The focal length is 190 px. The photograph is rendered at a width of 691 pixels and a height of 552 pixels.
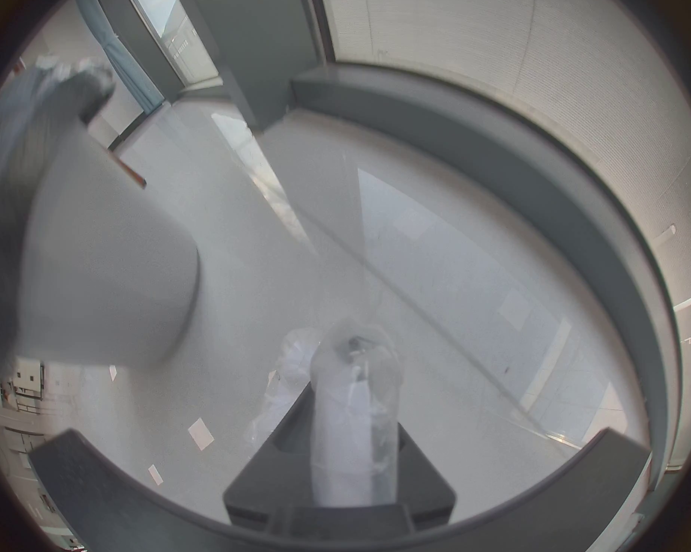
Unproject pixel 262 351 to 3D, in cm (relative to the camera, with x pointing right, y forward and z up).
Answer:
(-6.7, 14.4, -6.2)

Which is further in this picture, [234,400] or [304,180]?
[304,180]

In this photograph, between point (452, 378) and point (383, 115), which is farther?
point (383, 115)

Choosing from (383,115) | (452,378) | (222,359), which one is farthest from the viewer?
(383,115)

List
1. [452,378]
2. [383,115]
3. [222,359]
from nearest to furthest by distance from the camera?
[452,378] < [222,359] < [383,115]

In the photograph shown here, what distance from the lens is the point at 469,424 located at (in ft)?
0.34

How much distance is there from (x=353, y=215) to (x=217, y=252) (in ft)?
0.49

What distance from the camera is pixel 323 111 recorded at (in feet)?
0.77

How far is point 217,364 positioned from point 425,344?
17.7 centimetres

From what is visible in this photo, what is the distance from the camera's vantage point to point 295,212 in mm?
185

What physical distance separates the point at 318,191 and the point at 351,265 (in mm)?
91

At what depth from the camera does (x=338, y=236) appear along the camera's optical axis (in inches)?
6.60

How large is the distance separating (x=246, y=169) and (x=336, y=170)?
13.2 centimetres

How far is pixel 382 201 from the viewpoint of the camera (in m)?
0.17

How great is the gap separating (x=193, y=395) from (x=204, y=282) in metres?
0.12

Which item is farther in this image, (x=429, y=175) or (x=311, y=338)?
(x=429, y=175)

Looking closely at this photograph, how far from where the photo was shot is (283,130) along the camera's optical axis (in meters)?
0.25

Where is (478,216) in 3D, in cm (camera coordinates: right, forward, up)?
(12.2, 15.4, 5.5)

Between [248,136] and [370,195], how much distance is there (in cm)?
25.5

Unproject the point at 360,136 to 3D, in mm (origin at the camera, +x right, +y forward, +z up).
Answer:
(20, 212, 175)

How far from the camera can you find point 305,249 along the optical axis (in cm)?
16.9

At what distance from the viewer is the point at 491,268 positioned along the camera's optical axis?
138 millimetres

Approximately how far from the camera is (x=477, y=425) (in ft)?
0.33
